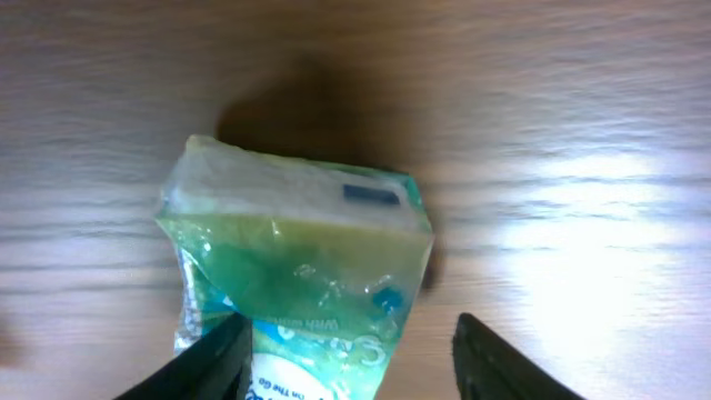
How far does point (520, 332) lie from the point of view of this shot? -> About 11.1 centimeters
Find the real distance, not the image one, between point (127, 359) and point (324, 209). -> About 10.8 centimeters
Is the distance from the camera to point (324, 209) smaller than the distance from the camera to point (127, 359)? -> Yep
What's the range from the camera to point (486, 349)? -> About 7.3 centimeters
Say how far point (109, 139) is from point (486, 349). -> About 9.7 centimeters
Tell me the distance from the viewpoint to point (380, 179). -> About 8.5 centimeters
